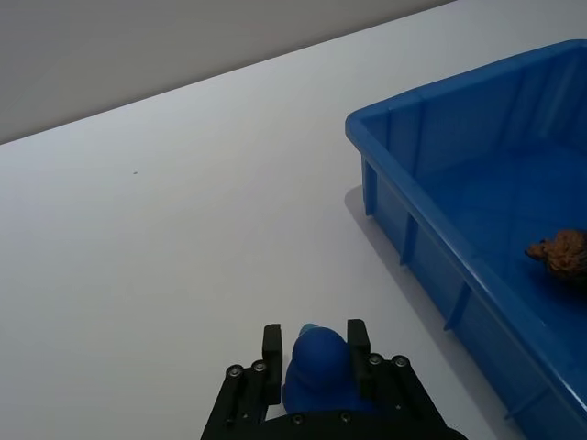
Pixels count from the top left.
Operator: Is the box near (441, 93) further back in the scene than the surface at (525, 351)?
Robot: yes
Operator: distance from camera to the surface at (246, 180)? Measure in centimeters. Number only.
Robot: 28.0
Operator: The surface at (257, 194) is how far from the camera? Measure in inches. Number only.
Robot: 10.6
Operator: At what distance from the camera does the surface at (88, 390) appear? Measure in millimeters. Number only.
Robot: 186
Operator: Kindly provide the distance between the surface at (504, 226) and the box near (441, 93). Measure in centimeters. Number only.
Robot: 9.0
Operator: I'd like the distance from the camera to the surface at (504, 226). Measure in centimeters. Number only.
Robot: 21.9
